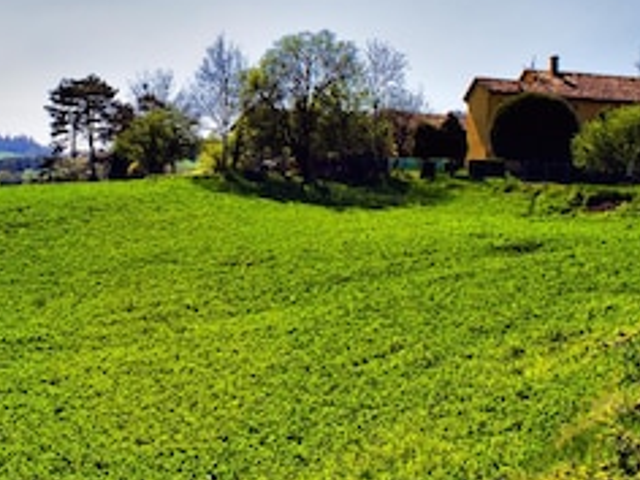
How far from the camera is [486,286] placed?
2660 centimetres

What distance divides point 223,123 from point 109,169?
48.6ft

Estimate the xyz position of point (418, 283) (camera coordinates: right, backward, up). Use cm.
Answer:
(297, -2757, -134)

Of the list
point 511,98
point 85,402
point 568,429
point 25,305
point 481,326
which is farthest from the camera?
point 511,98

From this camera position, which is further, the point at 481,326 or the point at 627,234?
the point at 627,234

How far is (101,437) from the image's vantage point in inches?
653

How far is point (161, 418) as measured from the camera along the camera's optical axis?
17.6 metres

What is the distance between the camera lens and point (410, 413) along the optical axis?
17.2 m

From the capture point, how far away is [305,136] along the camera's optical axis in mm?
58573

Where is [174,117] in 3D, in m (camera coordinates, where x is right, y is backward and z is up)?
(-12.47, -69.46, 10.45)

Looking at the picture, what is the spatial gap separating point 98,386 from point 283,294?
9.56m

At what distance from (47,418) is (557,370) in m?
10.8

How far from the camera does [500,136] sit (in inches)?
2279

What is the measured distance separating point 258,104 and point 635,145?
23284 mm

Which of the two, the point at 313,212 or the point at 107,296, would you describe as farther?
the point at 313,212

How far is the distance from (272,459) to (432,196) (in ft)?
124

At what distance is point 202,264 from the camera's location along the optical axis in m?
32.8

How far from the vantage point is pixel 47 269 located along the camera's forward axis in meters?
32.1

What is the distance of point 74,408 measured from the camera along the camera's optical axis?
18.3 meters

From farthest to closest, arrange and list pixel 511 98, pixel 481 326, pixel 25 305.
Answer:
1. pixel 511 98
2. pixel 25 305
3. pixel 481 326

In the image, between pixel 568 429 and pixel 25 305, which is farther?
pixel 25 305

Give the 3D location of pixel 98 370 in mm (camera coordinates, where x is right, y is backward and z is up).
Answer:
(-5742, -21019, -3406)

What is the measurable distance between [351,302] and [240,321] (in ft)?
11.3
